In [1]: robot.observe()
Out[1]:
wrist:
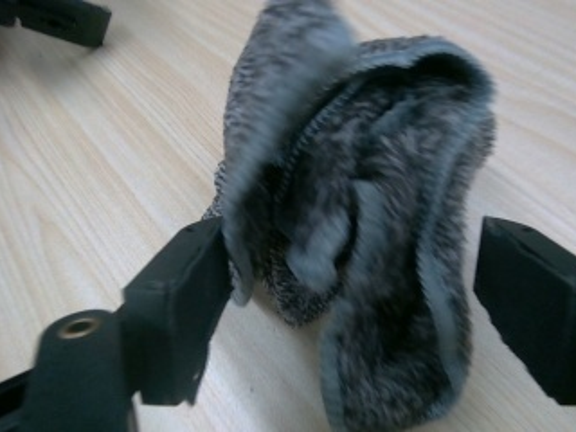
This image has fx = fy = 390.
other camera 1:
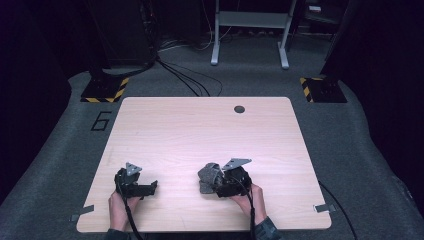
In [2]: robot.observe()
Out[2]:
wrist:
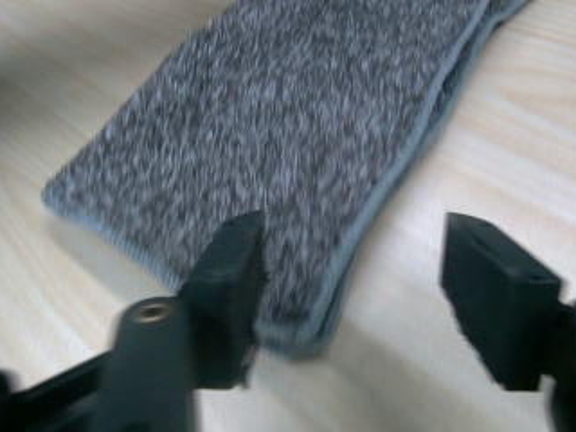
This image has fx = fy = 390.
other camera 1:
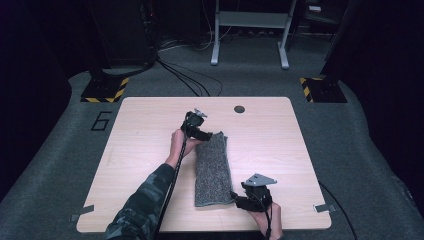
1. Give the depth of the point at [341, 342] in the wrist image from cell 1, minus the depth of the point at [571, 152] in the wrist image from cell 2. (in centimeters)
-7.0
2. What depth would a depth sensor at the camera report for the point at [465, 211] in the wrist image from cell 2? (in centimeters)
15.3
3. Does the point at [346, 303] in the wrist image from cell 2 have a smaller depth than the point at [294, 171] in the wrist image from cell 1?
no
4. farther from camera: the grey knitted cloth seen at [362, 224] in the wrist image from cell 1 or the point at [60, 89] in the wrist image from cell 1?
point at [60, 89] in the wrist image from cell 1
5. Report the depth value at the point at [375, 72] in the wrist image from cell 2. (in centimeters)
19.3
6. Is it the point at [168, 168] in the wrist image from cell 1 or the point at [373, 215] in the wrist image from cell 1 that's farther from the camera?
point at [168, 168] in the wrist image from cell 1
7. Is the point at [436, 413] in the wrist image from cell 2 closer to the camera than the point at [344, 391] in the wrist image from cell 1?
no
